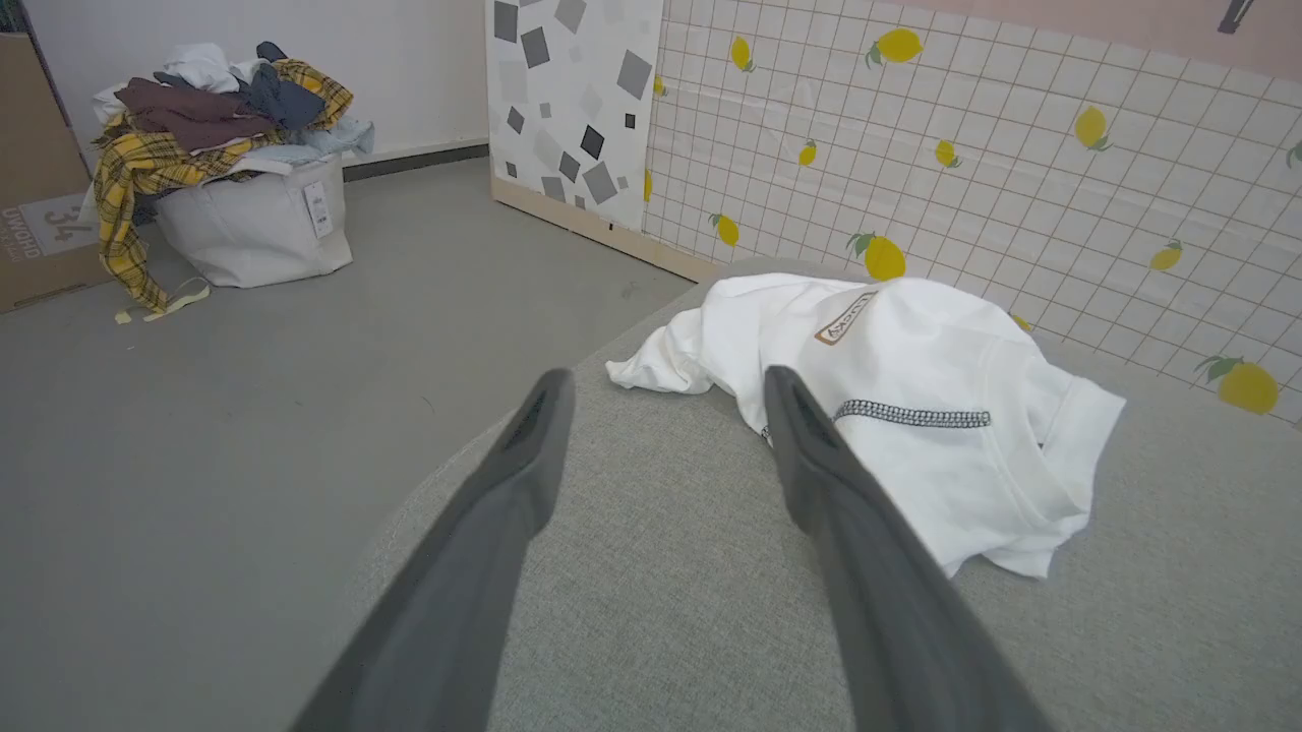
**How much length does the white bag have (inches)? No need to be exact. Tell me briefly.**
It's about 14 inches long.

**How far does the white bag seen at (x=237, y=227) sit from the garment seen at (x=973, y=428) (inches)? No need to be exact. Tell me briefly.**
Looks like 50 inches.

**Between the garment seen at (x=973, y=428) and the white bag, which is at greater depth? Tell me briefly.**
The white bag sits farther back.

